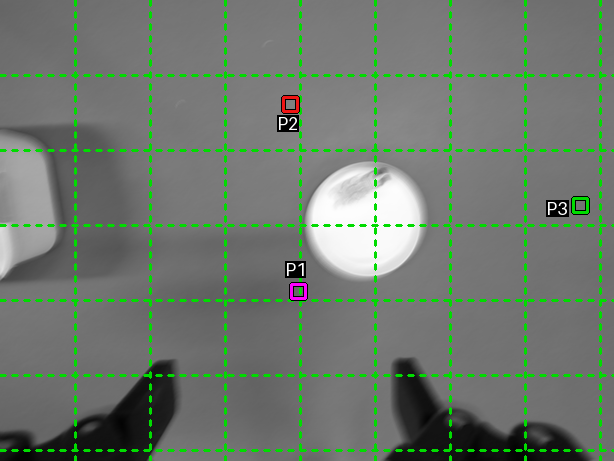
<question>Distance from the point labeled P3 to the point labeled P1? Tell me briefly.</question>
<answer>About 48.1 cm.</answer>
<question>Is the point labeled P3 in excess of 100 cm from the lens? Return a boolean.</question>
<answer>False</answer>
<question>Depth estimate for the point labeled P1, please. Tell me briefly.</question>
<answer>Estimated at 63.1 cm.</answer>
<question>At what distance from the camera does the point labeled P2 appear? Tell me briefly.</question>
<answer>Roughly 58.7 cm.</answer>
